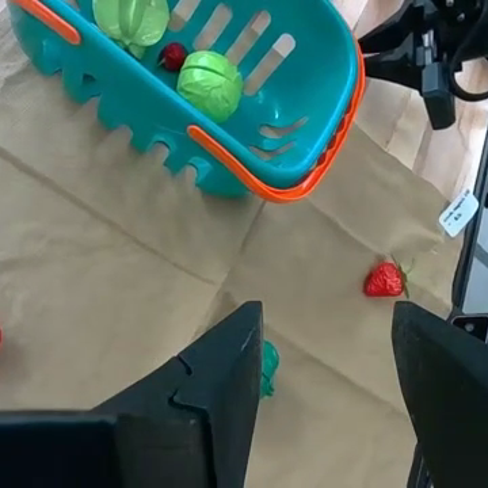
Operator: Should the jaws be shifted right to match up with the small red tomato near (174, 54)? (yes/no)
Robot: No
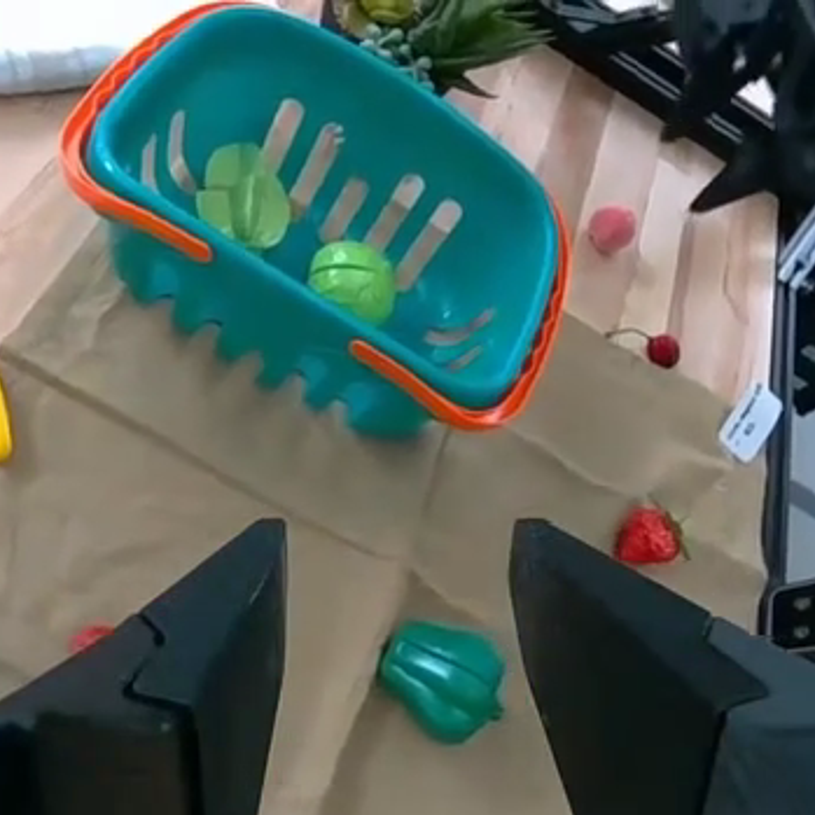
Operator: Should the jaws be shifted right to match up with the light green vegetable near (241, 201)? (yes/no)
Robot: No
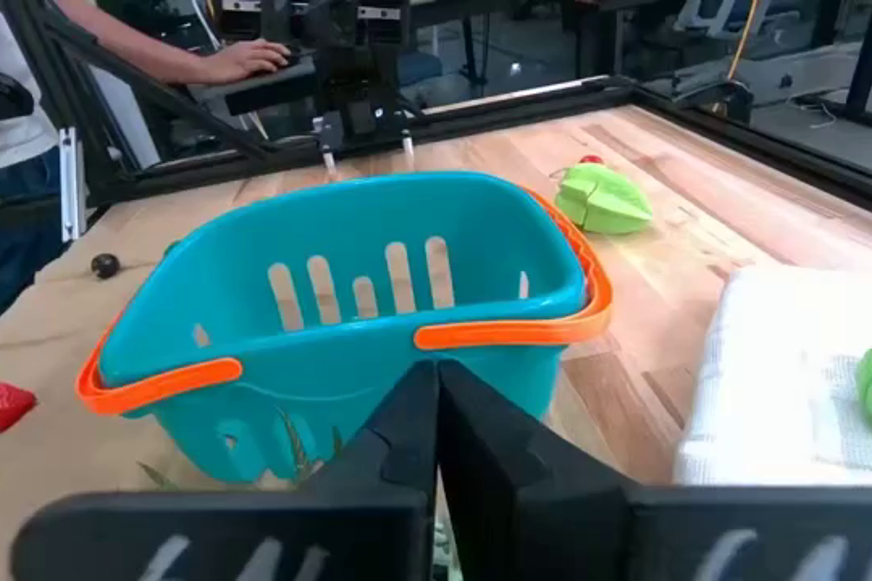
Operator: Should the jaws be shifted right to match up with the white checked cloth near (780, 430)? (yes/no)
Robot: Yes
